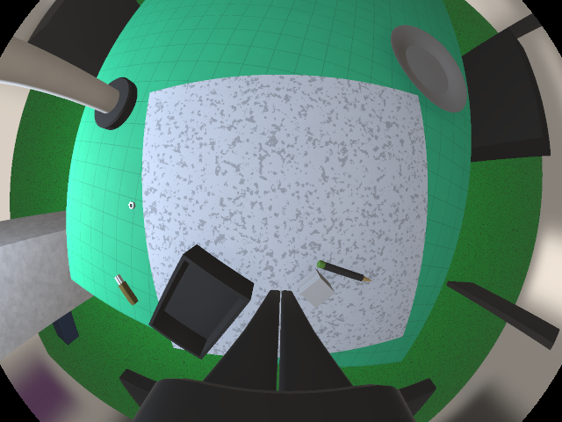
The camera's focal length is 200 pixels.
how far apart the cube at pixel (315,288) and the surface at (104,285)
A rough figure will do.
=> 372 mm
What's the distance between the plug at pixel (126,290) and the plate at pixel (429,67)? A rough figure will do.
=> 656 mm
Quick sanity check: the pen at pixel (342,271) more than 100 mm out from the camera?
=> yes
